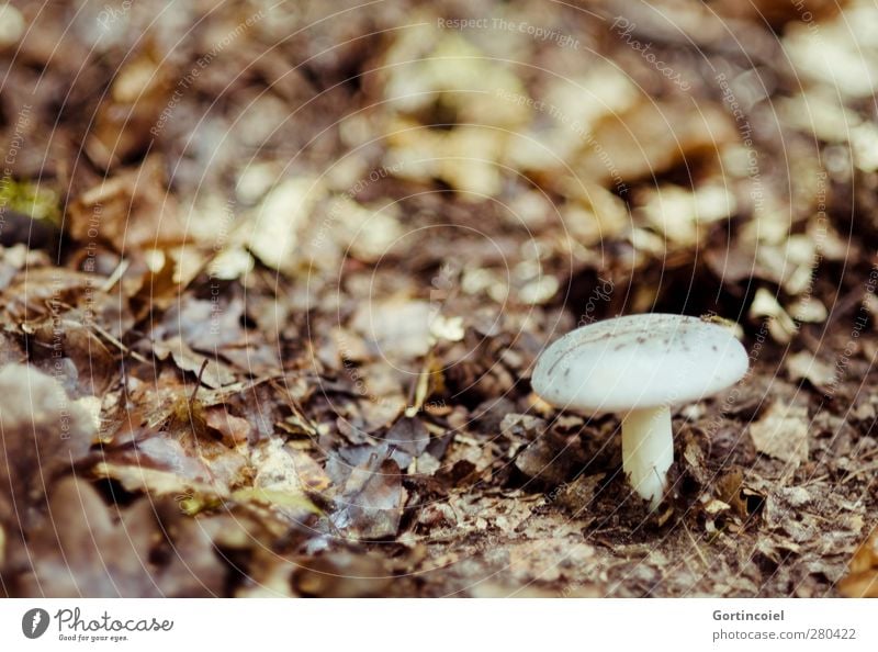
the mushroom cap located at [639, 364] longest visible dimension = 8 centimetres
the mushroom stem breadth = 2 centimetres
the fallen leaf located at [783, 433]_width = 2 centimetres
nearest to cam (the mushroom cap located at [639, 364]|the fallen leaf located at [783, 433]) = the mushroom cap
